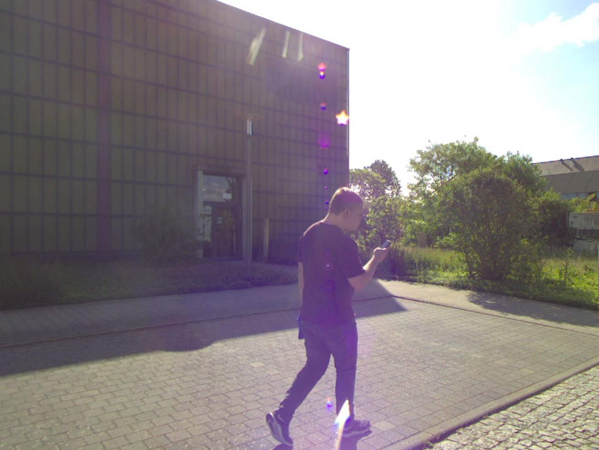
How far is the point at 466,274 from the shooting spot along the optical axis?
41.3ft

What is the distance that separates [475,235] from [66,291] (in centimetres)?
991

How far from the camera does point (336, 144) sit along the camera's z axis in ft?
73.6

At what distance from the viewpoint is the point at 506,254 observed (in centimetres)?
1135

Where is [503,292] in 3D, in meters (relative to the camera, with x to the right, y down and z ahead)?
(4.70, 1.49, 10.22)

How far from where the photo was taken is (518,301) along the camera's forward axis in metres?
9.08

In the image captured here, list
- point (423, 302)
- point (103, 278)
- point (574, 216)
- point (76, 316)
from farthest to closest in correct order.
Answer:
point (574, 216)
point (103, 278)
point (423, 302)
point (76, 316)

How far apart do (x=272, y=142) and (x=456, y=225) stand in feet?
34.8

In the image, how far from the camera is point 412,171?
2968 cm

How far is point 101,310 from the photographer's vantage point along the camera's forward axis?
791 centimetres

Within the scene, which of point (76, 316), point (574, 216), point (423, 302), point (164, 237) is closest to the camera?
point (76, 316)

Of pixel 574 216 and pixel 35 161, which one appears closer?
pixel 35 161

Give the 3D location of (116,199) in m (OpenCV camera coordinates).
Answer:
(-6.34, -0.85, 16.29)

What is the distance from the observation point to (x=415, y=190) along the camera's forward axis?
2947 centimetres

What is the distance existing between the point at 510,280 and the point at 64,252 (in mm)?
13760

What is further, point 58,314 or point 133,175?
point 133,175

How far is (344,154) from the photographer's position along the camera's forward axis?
22788 mm

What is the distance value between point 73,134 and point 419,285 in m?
12.1

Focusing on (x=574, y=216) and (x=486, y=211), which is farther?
(x=574, y=216)

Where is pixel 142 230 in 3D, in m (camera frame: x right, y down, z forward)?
(-4.62, 0.14, 13.77)

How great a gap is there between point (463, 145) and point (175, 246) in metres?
19.5

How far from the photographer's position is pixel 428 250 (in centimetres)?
1750

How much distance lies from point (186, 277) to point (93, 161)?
667cm
